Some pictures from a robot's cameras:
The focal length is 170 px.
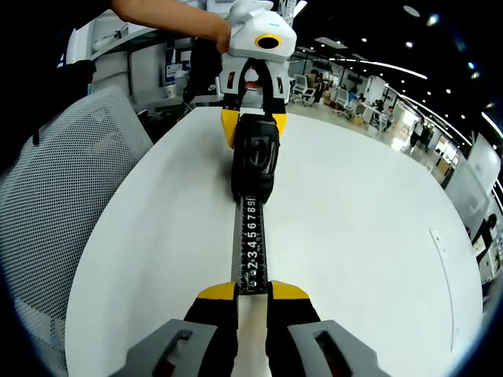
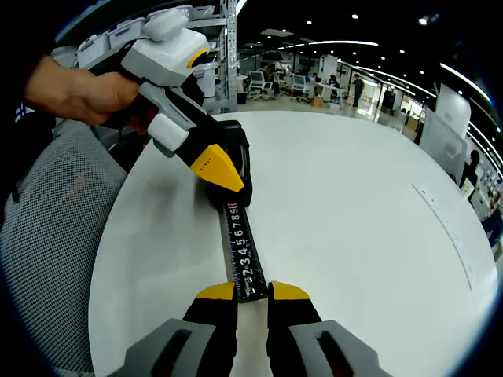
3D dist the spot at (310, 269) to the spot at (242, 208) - 4 in
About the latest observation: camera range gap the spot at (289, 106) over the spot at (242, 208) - 121 in
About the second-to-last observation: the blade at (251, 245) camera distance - 5 in
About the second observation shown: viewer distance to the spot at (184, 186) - 8 in
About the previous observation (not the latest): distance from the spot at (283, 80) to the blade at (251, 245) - 8 in
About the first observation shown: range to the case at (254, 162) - 6 in
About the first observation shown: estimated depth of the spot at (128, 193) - 7 in
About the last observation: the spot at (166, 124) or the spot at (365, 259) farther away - The spot at (365, 259)
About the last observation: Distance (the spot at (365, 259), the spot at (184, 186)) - 10 in
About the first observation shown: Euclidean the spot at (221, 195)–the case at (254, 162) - 2 in
